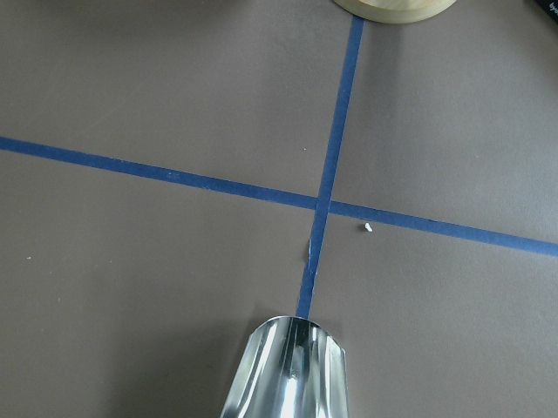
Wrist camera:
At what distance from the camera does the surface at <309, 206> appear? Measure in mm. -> Roughly 317 millimetres.
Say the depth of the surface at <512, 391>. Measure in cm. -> It's roughly 31 centimetres from the lens.
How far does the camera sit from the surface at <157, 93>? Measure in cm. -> Looks like 32 centimetres.
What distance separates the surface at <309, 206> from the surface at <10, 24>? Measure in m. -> Somewhere around 0.28 metres.
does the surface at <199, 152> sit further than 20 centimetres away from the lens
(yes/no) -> Yes
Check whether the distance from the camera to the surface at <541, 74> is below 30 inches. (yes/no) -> Yes
